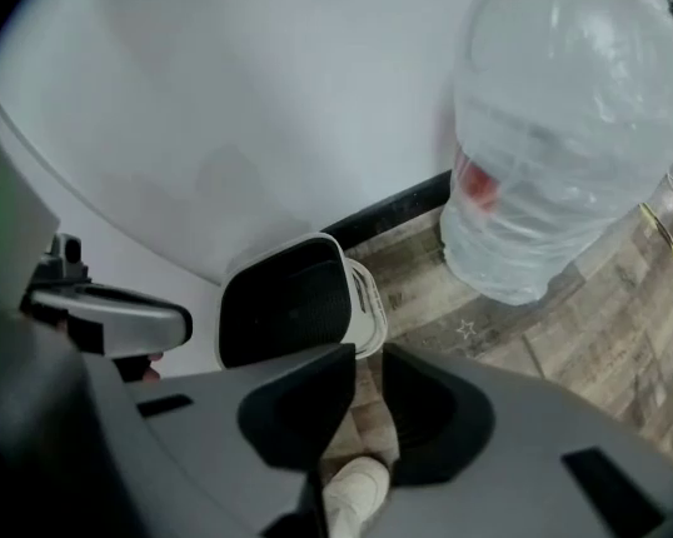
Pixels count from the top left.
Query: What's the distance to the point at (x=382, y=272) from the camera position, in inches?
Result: ~16.8 in
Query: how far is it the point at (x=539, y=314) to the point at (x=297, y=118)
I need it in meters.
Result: ~0.547 m
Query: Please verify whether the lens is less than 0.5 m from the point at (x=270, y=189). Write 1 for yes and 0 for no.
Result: 1
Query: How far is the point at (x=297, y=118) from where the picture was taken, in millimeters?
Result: ~222 mm
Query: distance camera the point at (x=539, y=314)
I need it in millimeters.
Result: ~239 mm
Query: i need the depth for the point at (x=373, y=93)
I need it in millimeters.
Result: ~203 mm
